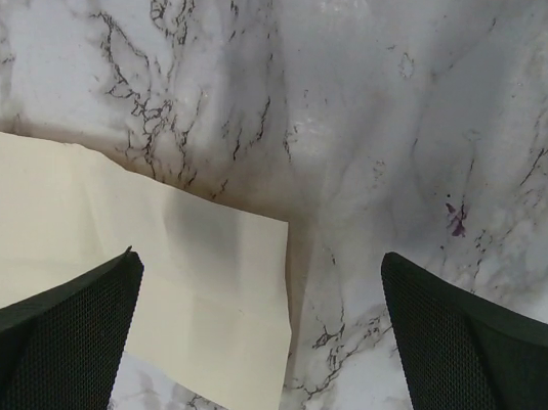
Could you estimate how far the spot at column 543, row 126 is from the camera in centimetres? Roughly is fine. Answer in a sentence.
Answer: The distance from the camera to the spot at column 543, row 126 comes out to 12 cm.
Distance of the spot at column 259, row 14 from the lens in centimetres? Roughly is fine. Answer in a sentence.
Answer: The spot at column 259, row 14 appears at a camera distance of 13 cm.
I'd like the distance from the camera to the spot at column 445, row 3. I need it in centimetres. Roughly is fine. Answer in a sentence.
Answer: The range from the camera to the spot at column 445, row 3 is 12 cm.
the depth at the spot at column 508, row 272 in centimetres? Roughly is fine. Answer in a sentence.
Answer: The range from the camera to the spot at column 508, row 272 is 15 cm.
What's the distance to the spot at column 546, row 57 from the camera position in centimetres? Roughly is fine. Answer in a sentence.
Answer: The distance between the lens and the spot at column 546, row 57 is 11 cm.
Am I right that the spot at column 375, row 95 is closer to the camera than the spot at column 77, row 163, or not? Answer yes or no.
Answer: yes
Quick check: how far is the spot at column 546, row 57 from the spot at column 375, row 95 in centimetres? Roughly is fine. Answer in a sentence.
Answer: The Euclidean distance from the spot at column 546, row 57 to the spot at column 375, row 95 measures 5 cm.
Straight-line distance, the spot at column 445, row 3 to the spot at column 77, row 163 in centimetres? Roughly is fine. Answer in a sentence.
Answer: distance from the spot at column 445, row 3 to the spot at column 77, row 163 is roughly 16 cm
